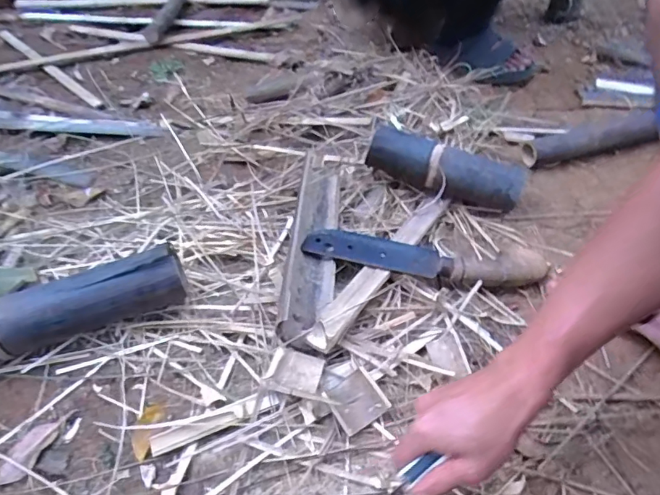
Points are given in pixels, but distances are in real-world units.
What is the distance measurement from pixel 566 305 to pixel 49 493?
60.0cm

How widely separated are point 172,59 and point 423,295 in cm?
109.6

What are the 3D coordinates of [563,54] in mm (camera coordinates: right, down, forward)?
(618, -511, 1329)

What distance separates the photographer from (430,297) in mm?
742

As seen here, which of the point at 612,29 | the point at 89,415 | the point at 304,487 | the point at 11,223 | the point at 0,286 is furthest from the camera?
the point at 612,29

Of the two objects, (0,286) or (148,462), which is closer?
(148,462)

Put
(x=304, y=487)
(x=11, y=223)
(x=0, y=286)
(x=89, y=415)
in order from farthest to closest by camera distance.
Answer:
1. (x=11, y=223)
2. (x=0, y=286)
3. (x=89, y=415)
4. (x=304, y=487)

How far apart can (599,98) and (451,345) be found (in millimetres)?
780

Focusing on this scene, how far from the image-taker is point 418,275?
2.482 feet

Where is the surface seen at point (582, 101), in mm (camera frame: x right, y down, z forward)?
(570, -330, 1137)

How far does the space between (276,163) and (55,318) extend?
0.53 metres

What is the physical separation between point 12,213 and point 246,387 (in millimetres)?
655

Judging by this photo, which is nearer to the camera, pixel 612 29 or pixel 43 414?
pixel 43 414

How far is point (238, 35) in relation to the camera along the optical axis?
1548mm

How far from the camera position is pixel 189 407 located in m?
0.64

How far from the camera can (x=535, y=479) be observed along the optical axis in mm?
578

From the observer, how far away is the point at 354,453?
598 mm

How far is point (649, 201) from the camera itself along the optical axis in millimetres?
384

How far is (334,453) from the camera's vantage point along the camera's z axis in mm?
594

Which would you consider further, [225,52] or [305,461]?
[225,52]

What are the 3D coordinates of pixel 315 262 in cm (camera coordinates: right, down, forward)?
(-2.3, 2.4, 77.0)

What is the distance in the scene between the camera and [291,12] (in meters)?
1.62

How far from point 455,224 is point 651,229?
501 millimetres
